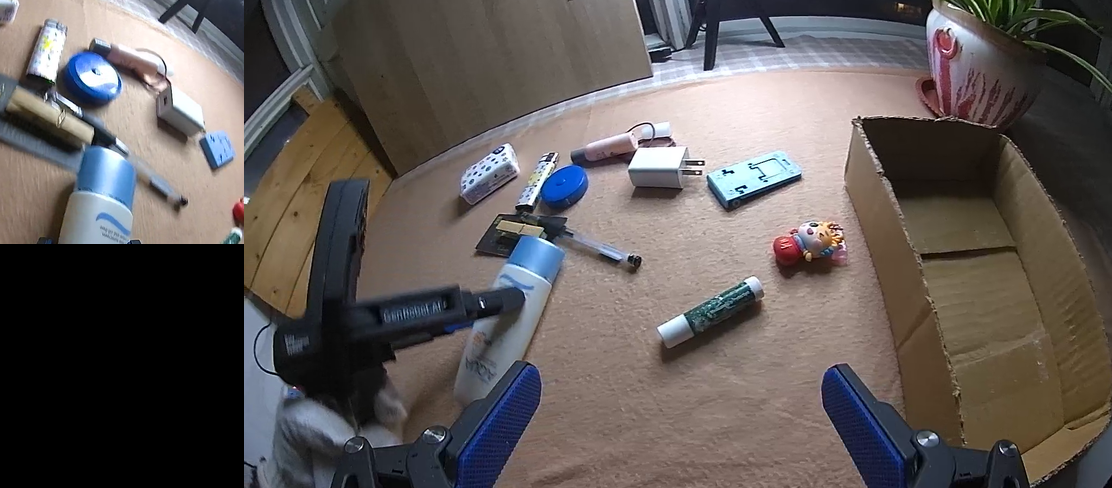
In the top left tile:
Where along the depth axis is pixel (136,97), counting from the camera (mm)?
about 230 mm

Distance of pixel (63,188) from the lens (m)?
about 0.139 m

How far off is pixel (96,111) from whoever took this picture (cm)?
about 19.0 cm

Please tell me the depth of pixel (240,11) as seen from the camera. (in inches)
about 22.8 in

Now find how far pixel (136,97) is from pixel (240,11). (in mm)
about 573 mm

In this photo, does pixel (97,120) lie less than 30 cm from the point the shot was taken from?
yes

